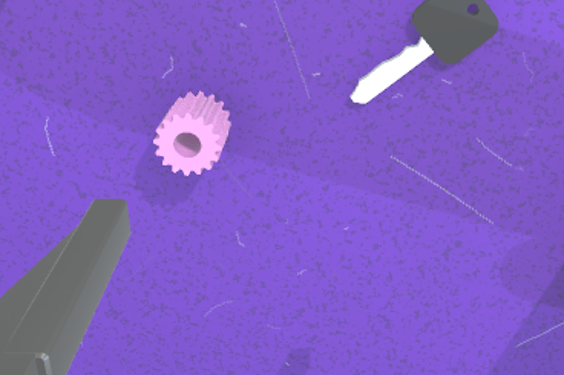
- How big is the gap between the gripper tips and the spot at x=498, y=40, in centimeters?
= 11.9
- How big is the gap between the gripper tips and the key, in centimeters?
= 10.9
- How big is the gap between the gripper tips and the gear, in centimeters?
= 10.1
